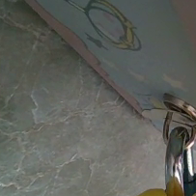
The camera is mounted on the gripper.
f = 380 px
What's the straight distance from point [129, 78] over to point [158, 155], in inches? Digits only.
4.7
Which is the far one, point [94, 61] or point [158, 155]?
point [158, 155]
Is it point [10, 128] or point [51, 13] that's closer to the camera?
point [51, 13]
